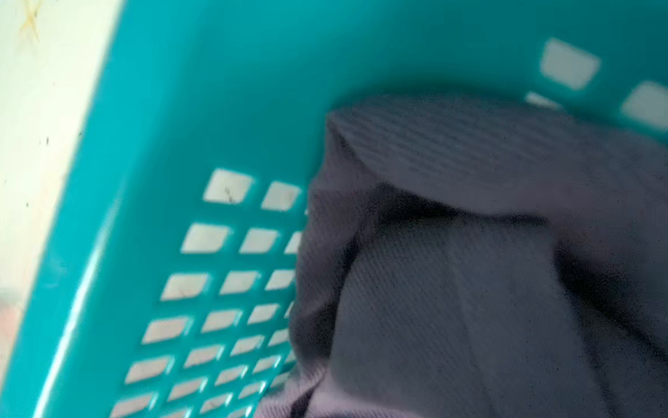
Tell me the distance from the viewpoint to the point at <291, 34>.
2.5 in

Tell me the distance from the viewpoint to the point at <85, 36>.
8.9 in

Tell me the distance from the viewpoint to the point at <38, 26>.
9.8 in

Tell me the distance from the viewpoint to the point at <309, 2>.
2.4 in

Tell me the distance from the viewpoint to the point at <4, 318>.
11.1 in

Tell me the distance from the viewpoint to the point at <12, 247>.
10.7 in

